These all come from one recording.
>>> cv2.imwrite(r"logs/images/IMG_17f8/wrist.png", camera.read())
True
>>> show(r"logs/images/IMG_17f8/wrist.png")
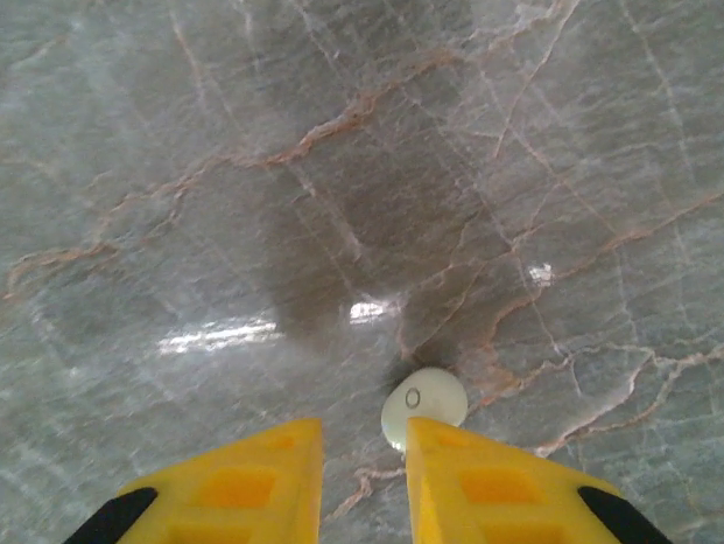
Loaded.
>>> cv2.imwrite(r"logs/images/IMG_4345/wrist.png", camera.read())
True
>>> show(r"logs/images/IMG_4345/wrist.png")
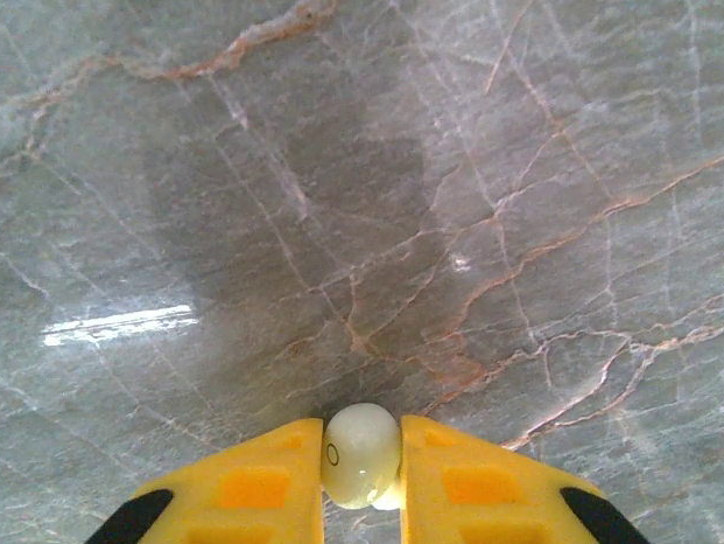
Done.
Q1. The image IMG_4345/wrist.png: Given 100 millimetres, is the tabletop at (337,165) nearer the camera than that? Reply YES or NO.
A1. YES

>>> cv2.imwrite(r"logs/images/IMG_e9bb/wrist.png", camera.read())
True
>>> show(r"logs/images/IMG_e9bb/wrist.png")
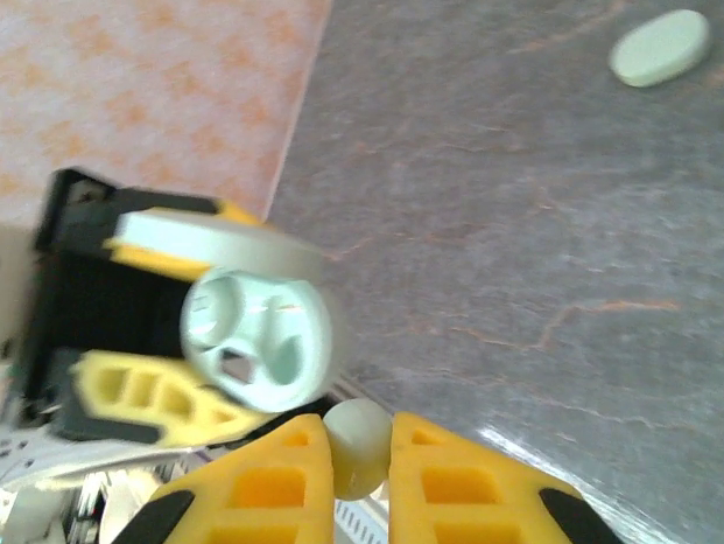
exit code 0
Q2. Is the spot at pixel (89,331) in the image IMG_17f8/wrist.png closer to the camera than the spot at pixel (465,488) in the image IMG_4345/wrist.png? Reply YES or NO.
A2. NO

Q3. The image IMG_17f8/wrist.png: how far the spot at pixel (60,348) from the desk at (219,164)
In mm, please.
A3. 64 millimetres

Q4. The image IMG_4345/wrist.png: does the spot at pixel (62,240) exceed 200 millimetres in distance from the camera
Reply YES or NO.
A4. NO

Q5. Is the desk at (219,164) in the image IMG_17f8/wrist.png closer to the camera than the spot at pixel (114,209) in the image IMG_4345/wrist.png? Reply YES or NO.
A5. NO

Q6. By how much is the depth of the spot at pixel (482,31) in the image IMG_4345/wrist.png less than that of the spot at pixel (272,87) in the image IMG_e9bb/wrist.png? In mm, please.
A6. 706 millimetres

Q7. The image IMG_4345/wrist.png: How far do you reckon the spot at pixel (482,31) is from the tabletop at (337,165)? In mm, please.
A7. 28 millimetres

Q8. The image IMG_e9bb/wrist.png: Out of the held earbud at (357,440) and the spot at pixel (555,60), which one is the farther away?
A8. The spot at pixel (555,60)

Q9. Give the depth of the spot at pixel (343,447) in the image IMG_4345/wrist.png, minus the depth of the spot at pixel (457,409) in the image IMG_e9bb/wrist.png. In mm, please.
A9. -351 millimetres

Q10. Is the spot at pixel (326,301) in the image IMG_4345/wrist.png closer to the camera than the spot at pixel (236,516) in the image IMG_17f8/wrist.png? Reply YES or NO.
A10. NO

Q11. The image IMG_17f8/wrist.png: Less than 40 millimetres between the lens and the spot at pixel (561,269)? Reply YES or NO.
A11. NO

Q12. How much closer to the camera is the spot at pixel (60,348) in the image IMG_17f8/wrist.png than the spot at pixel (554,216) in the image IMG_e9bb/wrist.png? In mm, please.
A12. 283 millimetres

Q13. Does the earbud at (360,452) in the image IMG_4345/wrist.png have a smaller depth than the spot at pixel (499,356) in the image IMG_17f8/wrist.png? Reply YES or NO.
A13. YES

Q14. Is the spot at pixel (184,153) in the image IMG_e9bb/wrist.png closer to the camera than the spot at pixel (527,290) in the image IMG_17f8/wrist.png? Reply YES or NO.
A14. NO

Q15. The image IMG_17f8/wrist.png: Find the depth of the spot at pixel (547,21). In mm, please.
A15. 76 millimetres

